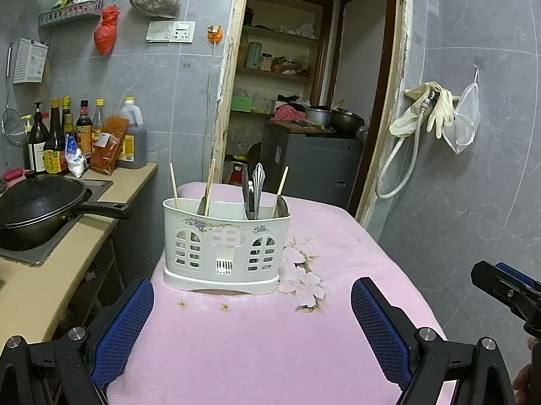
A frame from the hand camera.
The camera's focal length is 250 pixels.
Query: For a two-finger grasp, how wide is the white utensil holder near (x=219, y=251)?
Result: I'd put it at 6.9 inches.
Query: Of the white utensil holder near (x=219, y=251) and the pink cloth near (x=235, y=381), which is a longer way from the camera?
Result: The white utensil holder is further away.
